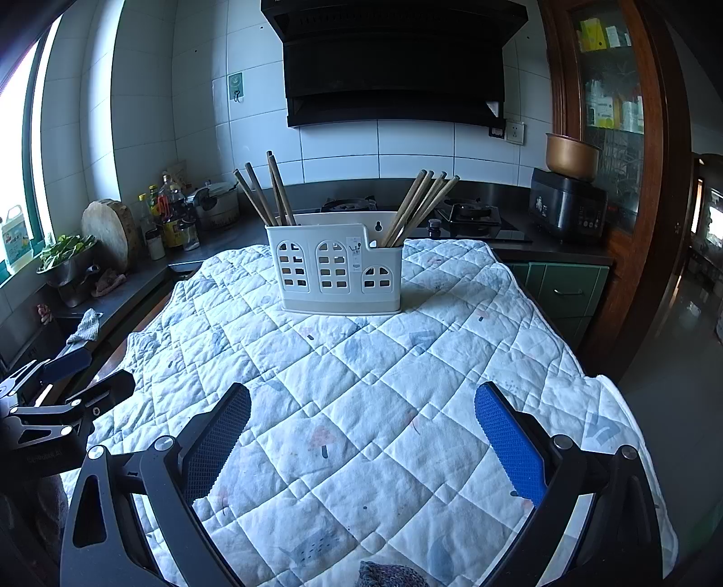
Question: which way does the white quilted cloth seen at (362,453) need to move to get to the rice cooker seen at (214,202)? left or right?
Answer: left

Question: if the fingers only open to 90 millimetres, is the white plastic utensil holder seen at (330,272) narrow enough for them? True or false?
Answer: False

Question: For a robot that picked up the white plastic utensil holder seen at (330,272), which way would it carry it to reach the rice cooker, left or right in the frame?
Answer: left

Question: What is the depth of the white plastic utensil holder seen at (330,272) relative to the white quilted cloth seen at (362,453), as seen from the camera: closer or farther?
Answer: farther

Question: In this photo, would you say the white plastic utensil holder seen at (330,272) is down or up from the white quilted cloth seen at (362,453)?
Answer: up

